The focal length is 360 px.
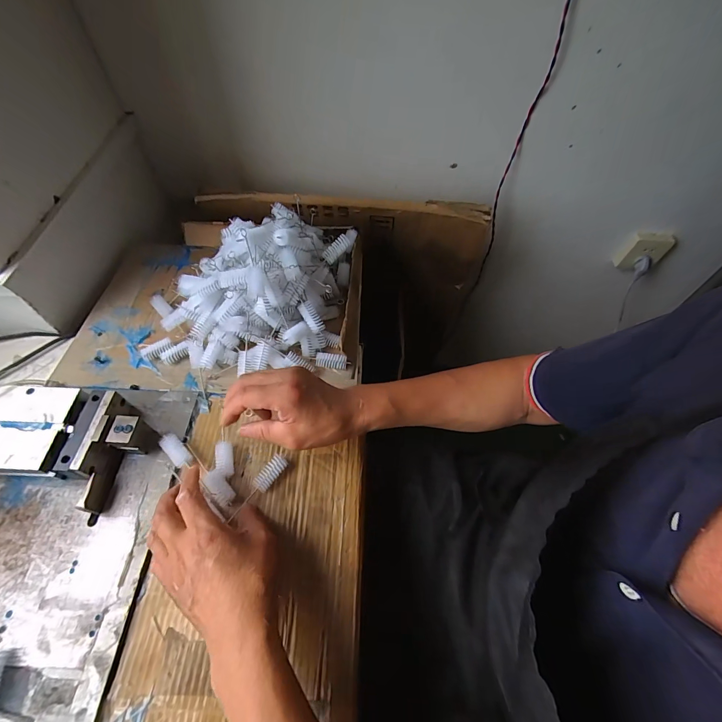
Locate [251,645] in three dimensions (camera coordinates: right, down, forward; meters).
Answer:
(-0.080, 0.209, 0.265)

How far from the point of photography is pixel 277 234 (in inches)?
16.76

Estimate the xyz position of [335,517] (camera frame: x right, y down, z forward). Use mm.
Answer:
(-28, 170, 393)

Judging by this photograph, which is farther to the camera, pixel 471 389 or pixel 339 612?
pixel 471 389

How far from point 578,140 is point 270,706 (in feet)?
3.075

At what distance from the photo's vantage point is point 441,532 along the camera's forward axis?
44.0cm

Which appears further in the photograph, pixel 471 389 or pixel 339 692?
pixel 471 389

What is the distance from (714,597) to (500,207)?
2.589ft

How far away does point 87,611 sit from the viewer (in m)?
0.337

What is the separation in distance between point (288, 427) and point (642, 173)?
0.940 meters

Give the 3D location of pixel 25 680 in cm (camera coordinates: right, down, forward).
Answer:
(-29.1, 27.7, 31.1)

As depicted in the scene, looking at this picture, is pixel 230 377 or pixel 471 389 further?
pixel 230 377

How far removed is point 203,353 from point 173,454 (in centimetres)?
14.0

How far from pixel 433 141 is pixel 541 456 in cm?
56.3

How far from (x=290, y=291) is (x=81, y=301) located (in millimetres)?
496

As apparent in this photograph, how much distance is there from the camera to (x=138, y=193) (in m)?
0.773

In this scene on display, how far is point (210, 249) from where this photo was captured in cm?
63.8

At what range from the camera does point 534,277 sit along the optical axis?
39.52 inches

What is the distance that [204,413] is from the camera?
0.454 m

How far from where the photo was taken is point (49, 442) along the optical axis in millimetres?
387

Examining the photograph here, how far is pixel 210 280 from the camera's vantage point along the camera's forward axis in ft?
1.469

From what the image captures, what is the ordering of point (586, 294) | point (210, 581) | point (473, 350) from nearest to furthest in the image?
point (210, 581) < point (586, 294) < point (473, 350)

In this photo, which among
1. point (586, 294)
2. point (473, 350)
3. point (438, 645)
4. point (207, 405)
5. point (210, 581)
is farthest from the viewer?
point (473, 350)
